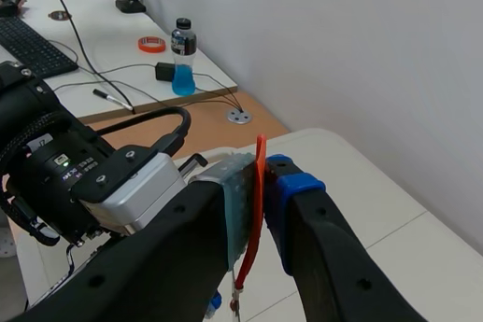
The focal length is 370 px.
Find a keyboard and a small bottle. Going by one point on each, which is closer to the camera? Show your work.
Keyboard: at (31, 49), depth: about 109.8 cm
Small bottle: at (182, 36), depth: about 98.2 cm
Depths: 98.2 < 109.8
Closer to the camera: small bottle
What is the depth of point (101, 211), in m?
0.186
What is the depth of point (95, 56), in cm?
116.7
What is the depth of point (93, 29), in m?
1.303
